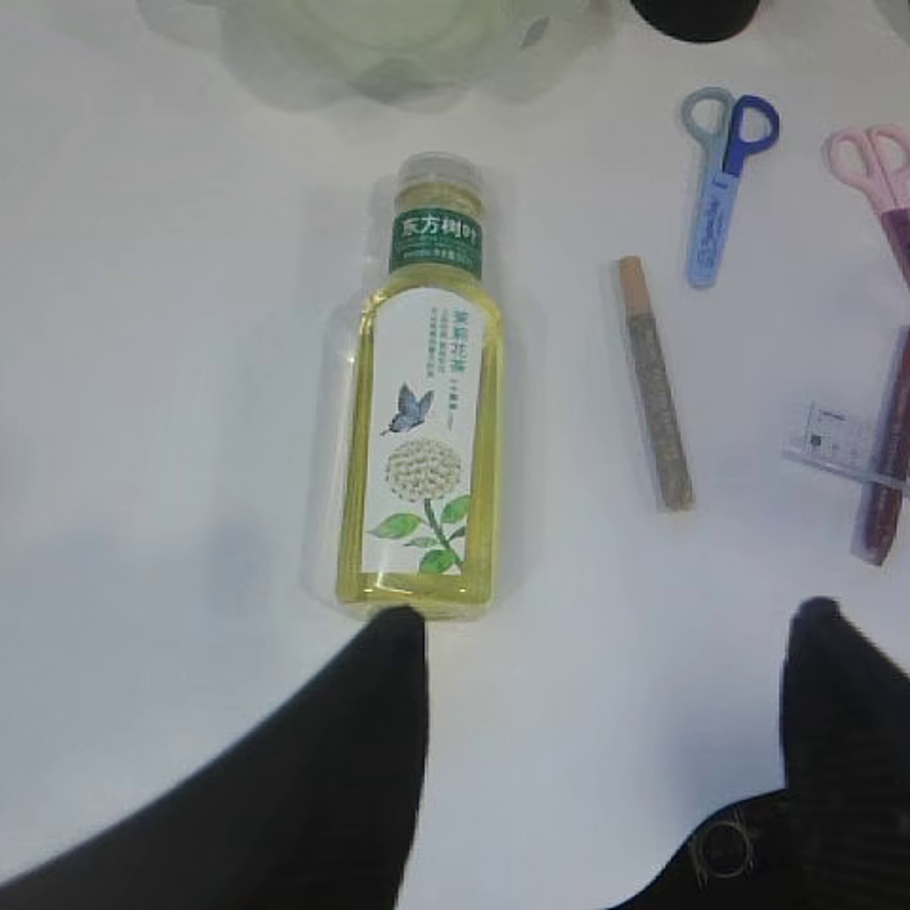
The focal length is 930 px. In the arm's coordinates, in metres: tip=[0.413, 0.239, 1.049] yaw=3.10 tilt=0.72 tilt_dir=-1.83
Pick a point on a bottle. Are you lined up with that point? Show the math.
Bottle: at (423, 478)
Where the gripper would land, going straight down: (468, 723)
Gap right in the image ≈ -0.026 m
Gap up in the image ≈ 0.086 m
Image right, in the arm's axes = (cos(yaw), sin(yaw)) = (cos(3.10), sin(3.10)) = (-0.999, 0.042)
Image up, in the arm's axes = (-sin(yaw), cos(yaw)) = (-0.042, -0.999)
Move = gap right × image right + gap up × image up = -0.026 × (-0.999, 0.042) + 0.086 × (-0.042, -0.999) = (0.022, -0.087) m
Target = tip + move = (0.413, 0.239) + (0.022, -0.087) = (0.435, 0.152) m
Length of the move = √(0.022² + (-0.087)²) = 0.090 m
Lined up (within 0.02 m)? 0.090 ≥ 0.02, so no
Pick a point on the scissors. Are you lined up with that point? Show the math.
Scissors: at (727, 150)
Where the gripper would land, going straight down: (468, 723)
Gap right in the image ≈ 0.122 m
Gap up in the image ≈ 0.291 m
Image right, in the arm's axes = (cos(yaw), sin(yaw)) = (cos(3.10), sin(3.10)) = (-0.999, 0.042)
Image up, in the arm's axes = (-sin(yaw), cos(yaw)) = (-0.042, -0.999)
Move = gap right × image right + gap up × image up = 0.122 × (-0.999, 0.042) + 0.291 × (-0.042, -0.999) = (-0.134, -0.286) m
Target = tip + move = (0.413, 0.239) + (-0.134, -0.286) = (0.279, -0.047) m
Length of the move = √((-0.134)² + (-0.286)²) = 0.316 m
Lined up (within 0.02 m)? 0.316 ≥ 0.02, so no
